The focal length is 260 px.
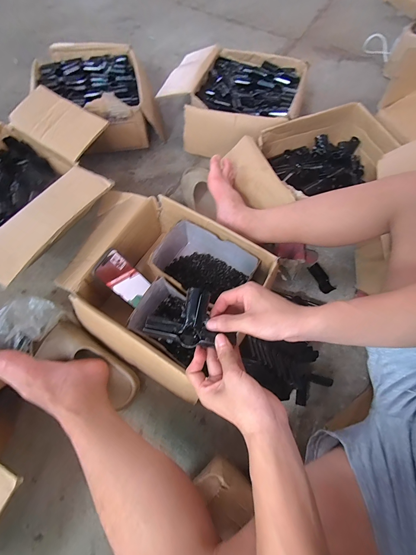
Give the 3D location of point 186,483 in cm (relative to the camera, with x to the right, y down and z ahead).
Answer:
(-3.2, 29.7, 37.1)

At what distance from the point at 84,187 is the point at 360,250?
0.668 m

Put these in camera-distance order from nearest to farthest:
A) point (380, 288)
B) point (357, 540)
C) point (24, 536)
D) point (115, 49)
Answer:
point (357, 540), point (24, 536), point (380, 288), point (115, 49)

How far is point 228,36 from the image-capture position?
1.180 m

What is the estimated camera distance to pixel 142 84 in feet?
2.583

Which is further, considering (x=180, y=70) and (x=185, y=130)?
(x=180, y=70)

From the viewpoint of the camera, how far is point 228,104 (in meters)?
0.773

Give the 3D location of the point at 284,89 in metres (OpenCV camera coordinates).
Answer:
(0.249, -0.609, 0.834)

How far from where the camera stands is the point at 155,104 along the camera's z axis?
843 millimetres

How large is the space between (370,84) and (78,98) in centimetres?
114.6

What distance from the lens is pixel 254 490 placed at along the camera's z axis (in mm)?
272

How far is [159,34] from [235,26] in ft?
1.149

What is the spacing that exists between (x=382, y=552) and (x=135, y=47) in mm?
1738

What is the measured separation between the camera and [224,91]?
2.608ft

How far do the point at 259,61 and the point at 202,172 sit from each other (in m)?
0.486

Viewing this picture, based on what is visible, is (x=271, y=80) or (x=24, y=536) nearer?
(x=24, y=536)

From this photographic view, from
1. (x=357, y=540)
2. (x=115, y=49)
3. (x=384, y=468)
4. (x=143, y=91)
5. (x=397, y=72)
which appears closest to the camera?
(x=357, y=540)

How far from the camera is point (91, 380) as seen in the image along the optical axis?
0.470 meters

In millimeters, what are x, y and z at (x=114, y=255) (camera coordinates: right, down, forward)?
(-195, -46, 538)

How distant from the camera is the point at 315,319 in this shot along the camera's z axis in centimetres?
32.5

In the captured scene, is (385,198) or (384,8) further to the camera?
(384,8)

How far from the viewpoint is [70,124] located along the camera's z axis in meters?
0.669

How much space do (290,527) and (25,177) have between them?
86.1 cm
